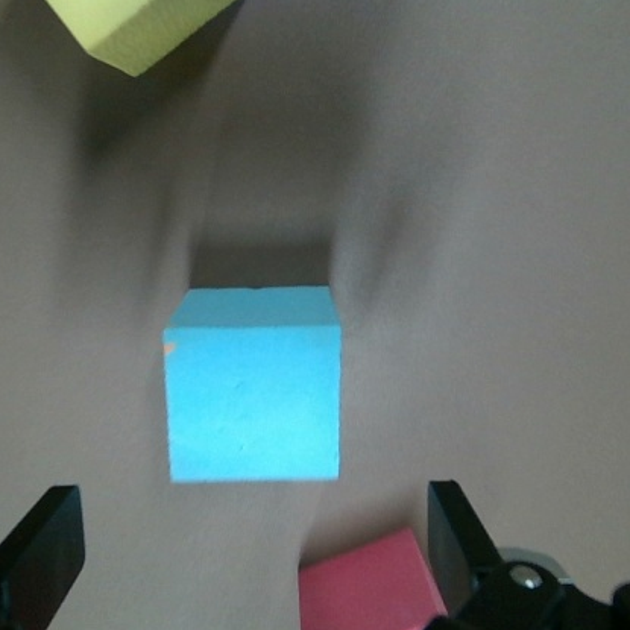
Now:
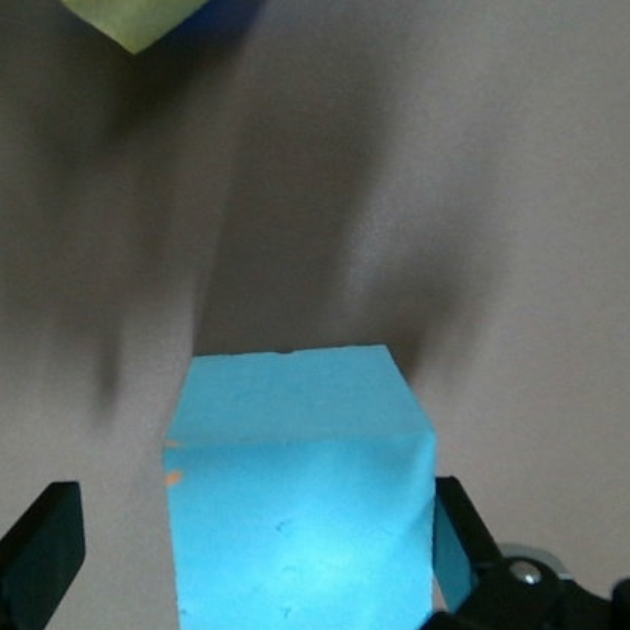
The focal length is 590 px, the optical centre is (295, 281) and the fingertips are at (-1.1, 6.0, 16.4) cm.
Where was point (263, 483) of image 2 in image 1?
[228, 355]
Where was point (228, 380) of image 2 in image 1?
[212, 300]
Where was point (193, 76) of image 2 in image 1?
[177, 90]
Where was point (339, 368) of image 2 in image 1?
[290, 297]
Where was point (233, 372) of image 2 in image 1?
[216, 297]
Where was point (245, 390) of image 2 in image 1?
[223, 305]
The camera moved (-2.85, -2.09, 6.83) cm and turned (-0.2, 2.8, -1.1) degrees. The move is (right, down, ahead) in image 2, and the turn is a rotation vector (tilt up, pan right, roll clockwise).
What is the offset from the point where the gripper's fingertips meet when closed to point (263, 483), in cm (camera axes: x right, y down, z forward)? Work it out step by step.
In image 1: (228, 355)
Lens distortion: small
Corrected for the turn = (228, 355) rotated by (0.2, -2.8, 1.1) degrees = (197, 352)
Shift in y = 352 - 483 = -131 px
Pixels from centre = 352 - 281 = 71 px
Depth = (focal length × move down - pixels from centre × move ahead) / shift = (590 × (-2.09) - 71 × 6.83) / (-131) = (-1233.1 - 484.93) / (-131) = -1718.03 / (-131) = 13.1 cm
Right of the camera = (x - centre x) × depth / focal length = (263 - 295) × 13.1 / 590 = -0.7 cm
Down from the camera = (y - centre y) × depth / focal length = (483 - 281) × 13.1 / 590 = 4.5 cm
Offset = (right, down, depth) - fingertips = (-0.7, 4.5, 13.1) - (-1.1, 6.0, 16.4) = (0.4, -1.5, -3.3) cm
Between the fingers? no
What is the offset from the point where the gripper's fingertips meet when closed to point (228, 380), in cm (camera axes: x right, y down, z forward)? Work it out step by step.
In image 1: (212, 300)
Lens distortion: small
Corrected for the turn = (212, 300) rotated by (0.2, -2.8, 1.1) degrees = (182, 296)
Shift in y = 296 - 380 = -84 px
Pixels from centre = 296 - 281 = 15 px
Depth = (focal length × move down - pixels from centre × move ahead) / shift = (590 × (-2.09) - 15 × 6.83) / (-84) = (-1233.1 - 102.45) / (-84) = -1335.55 / (-84) = 15.9 cm
Right of the camera = (x - centre x) × depth / focal length = (228 - 295) × 15.9 / 590 = -1.8 cm
Down from the camera = (y - centre y) × depth / focal length = (380 - 281) × 15.9 / 590 = 2.7 cm
Offset = (right, down, depth) - fingertips = (-1.8, 2.7, 15.9) - (-1.1, 6.0, 16.4) = (-0.7, -3.3, -0.5) cm
Between the fingers? no
